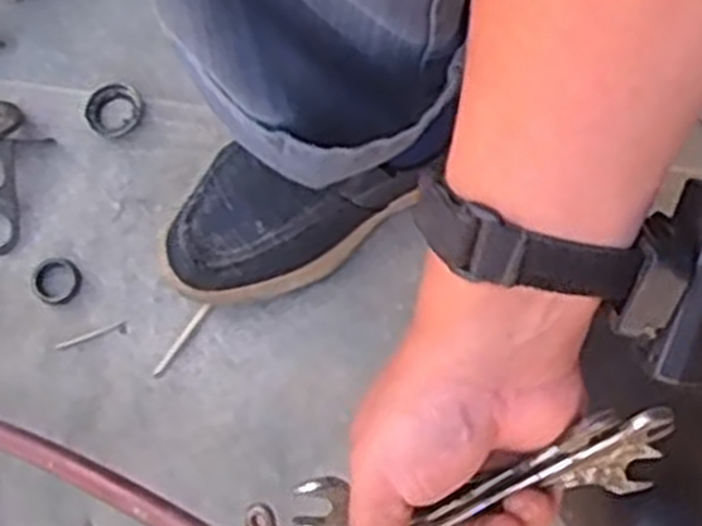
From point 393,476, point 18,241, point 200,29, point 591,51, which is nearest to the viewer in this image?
point 591,51

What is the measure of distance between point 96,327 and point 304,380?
0.146m

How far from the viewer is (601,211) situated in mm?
331

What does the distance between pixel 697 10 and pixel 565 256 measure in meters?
0.093

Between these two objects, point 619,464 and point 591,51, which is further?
point 619,464

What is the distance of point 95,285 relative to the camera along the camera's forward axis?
2.244ft

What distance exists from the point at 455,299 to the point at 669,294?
0.240 feet

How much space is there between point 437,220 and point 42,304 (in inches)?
16.34

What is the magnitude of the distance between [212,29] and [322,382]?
0.996ft

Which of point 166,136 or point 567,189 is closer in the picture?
point 567,189

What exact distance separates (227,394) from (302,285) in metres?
0.087

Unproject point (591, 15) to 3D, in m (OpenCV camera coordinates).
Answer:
(0.070, -0.072, 0.286)

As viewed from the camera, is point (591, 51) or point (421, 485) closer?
point (591, 51)

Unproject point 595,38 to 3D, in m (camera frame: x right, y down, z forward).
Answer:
(0.072, -0.066, 0.290)

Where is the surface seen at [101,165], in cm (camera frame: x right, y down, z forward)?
(-17.6, -6.9, 70.5)

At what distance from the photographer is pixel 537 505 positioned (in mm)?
394

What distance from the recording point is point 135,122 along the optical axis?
27.97 inches

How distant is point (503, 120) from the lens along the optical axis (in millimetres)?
315

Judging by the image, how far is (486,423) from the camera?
36.8 centimetres

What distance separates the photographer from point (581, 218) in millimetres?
331

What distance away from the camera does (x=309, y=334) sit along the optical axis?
680mm

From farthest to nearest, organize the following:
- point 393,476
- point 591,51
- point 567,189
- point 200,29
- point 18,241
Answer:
point 18,241 > point 200,29 > point 393,476 > point 567,189 > point 591,51

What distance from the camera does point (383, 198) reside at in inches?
25.44
